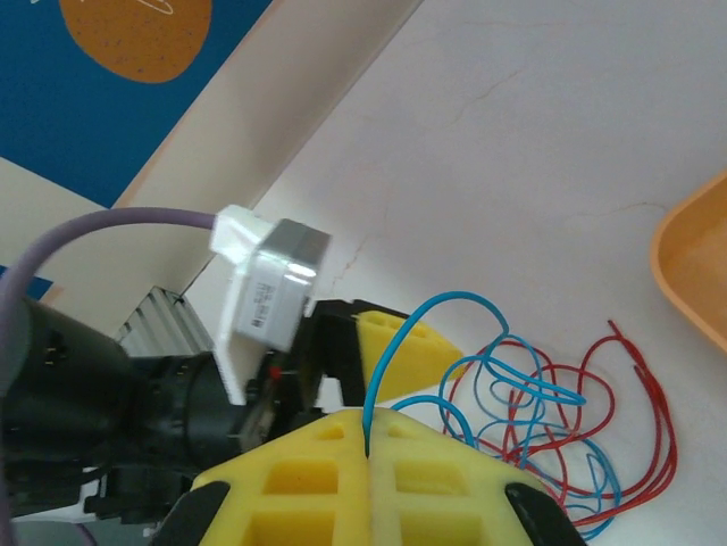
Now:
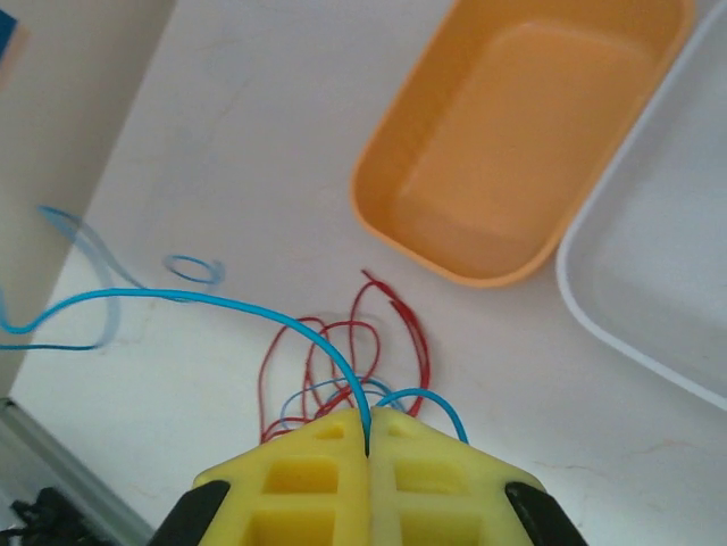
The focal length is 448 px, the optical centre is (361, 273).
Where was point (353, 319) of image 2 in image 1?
[585, 368]
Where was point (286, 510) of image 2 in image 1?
on the gripper
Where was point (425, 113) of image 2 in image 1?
out of view
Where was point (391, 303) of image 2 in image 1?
[634, 367]
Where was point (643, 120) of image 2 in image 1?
out of view
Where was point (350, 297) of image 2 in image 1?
[585, 343]
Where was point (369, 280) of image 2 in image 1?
[614, 333]
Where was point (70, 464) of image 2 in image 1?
hidden
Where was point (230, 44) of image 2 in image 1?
[504, 27]
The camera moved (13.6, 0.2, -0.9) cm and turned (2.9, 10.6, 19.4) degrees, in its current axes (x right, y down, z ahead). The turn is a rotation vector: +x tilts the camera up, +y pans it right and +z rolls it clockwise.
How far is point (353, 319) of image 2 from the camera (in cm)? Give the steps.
In image 1: (585, 368)
Lens distortion: small
Without the rotation = (585, 368) rotated by (-2.9, -10.6, -19.4) degrees = (512, 322)
Shift in x = 512 − 353 = 159 px
Pixels from centre = 512 − 361 = 151 px
Depth = (focal length × move right − pixels from centre × move ahead) ÷ shift = (448 × 13.6 − 151 × (-0.9)) ÷ 159 = (6092.8 − (-135.9)) ÷ 159 = 6228.7 ÷ 159 = 39.2 cm
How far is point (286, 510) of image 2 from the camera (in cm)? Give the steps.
In image 1: it moves with the camera, so can't triangulate
Estimated depth ≈ 5.8 cm
